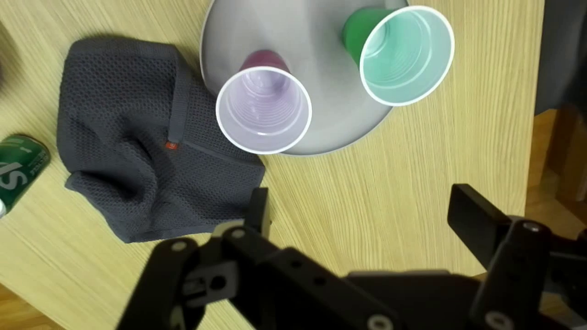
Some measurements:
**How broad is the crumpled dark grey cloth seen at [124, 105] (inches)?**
Close to 12.1 in.

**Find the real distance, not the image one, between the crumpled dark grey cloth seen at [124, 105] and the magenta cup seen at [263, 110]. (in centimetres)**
They're about 16.0 cm apart.

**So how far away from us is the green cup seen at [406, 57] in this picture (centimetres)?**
Roughly 37.1 cm from the viewpoint.

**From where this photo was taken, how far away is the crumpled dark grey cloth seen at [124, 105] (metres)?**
0.383 m, roughly.

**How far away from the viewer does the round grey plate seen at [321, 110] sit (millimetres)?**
It's about 457 mm away.

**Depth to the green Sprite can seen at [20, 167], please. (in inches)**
Its depth is about 15.6 in.

